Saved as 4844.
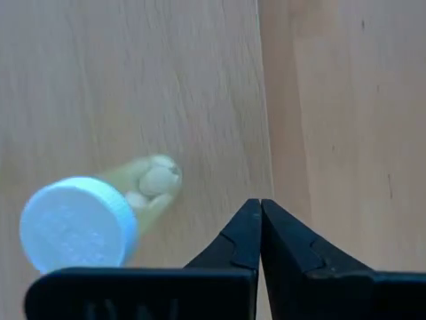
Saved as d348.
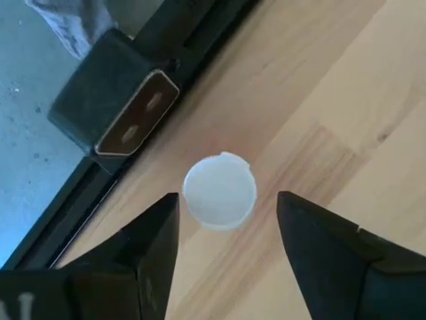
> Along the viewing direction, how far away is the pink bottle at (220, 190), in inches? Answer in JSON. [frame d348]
{"value_in": 4}
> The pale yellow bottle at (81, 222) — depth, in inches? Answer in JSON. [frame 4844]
{"value_in": 3}
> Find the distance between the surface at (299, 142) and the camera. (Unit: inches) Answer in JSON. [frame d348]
{"value_in": 6}
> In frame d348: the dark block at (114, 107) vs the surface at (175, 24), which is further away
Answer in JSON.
{"value": "surface at (175, 24)"}
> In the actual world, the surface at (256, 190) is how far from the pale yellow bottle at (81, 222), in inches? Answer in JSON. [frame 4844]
{"value_in": 3}
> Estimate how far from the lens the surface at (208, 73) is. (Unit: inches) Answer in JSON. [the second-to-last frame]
{"value_in": 5}
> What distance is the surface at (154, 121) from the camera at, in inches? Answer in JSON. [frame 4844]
{"value_in": 5}
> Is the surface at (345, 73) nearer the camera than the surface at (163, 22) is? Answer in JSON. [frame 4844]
{"value": false}
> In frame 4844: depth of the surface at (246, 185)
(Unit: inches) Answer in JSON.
{"value_in": 5}
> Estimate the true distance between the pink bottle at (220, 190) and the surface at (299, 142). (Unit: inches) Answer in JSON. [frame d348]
{"value_in": 3}
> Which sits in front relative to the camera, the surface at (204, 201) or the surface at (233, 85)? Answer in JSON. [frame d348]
{"value": "surface at (204, 201)"}
